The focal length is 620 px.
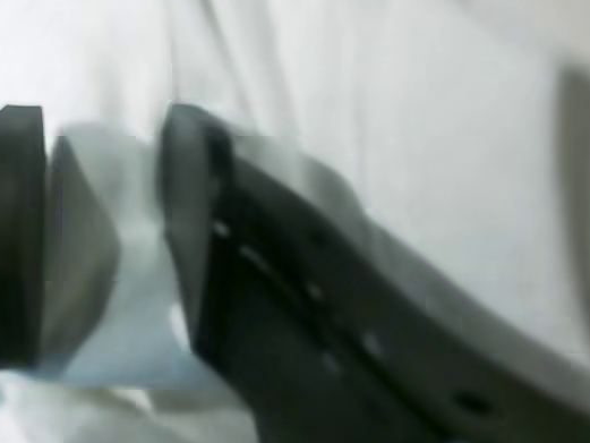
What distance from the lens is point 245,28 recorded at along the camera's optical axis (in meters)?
0.117

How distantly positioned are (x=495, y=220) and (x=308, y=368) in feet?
0.127

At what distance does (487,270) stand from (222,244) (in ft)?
0.125

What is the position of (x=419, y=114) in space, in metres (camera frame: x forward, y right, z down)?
(0.103, 0.018, -0.017)

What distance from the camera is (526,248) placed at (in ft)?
0.313

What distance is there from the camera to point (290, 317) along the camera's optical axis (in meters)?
0.076

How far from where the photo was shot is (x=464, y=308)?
9.9cm

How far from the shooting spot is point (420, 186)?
10.2cm

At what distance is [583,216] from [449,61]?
0.093 feet

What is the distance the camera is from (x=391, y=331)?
69 millimetres

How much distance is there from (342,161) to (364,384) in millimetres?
50

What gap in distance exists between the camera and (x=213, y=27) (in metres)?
0.119

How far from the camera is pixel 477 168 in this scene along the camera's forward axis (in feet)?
0.324

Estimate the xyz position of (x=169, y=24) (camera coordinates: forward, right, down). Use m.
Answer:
(0.121, -0.025, -0.040)

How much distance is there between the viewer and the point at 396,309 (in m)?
0.073

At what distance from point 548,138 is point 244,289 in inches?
1.82

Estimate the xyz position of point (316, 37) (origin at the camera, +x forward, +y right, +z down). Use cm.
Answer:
(11.1, 0.3, -3.2)
